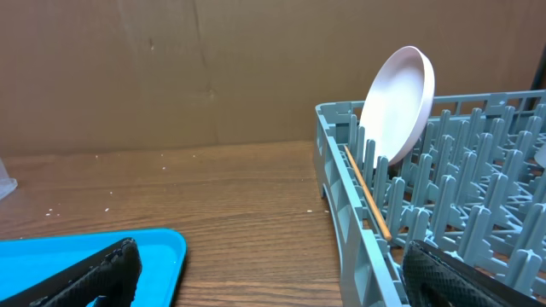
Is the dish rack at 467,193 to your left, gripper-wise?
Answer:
No.
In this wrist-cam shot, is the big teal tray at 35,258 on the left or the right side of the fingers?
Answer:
Left.
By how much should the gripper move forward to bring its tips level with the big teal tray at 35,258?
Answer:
Roughly 7.6 inches.
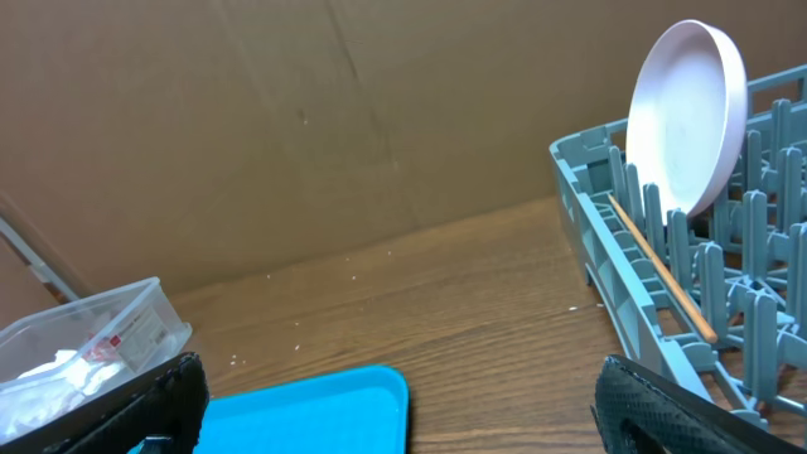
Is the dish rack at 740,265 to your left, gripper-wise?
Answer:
No.
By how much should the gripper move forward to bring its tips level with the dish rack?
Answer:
Roughly 9.5 inches.
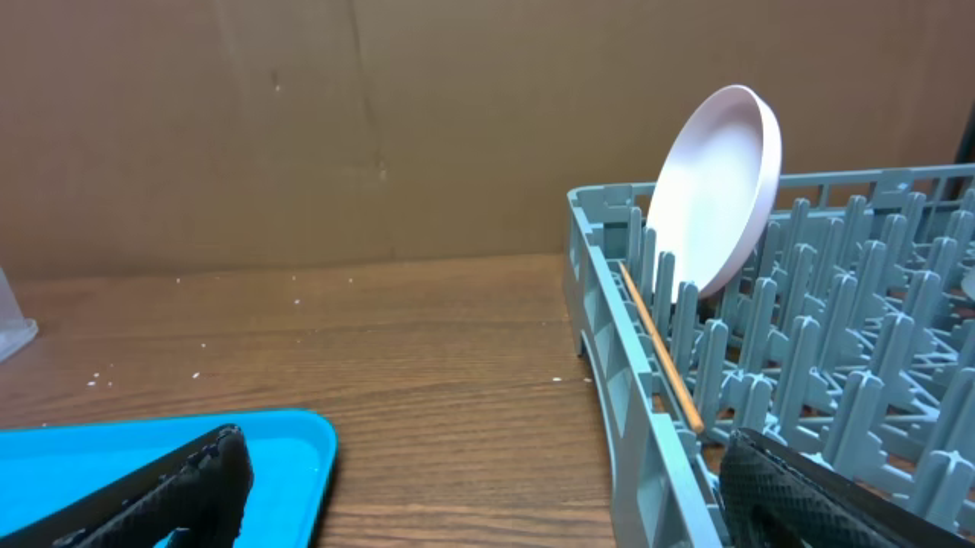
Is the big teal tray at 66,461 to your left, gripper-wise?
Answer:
Yes.
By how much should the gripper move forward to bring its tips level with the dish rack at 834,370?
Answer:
Roughly 9.0 inches.
